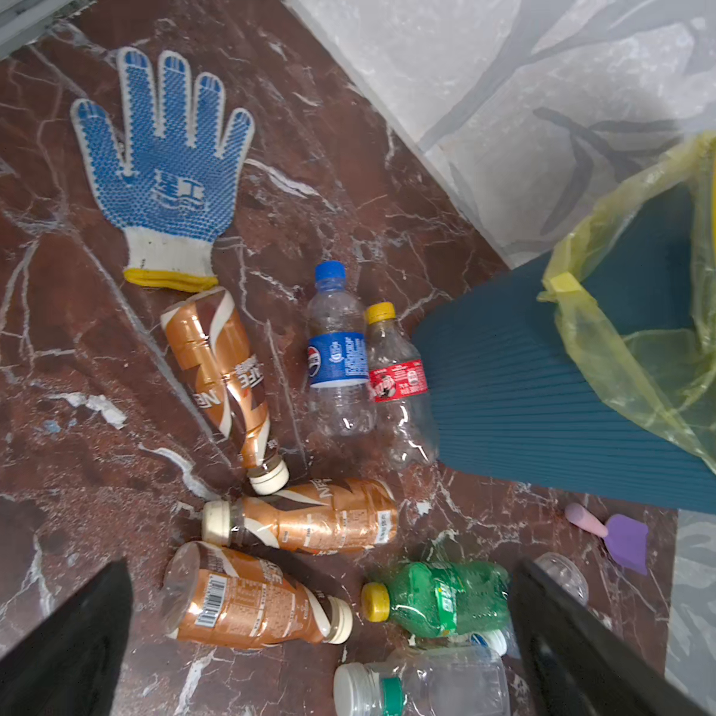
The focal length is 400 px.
Prompt: Someone directly behind the camera, looking where it looks, wants to face the brown bottle at (231, 600). Should they turn right or left?
Response: Left

Prompt: Which way should the gripper move sideways to bump into the blue-dotted glove, left or right, from the camera's view?
Response: Left

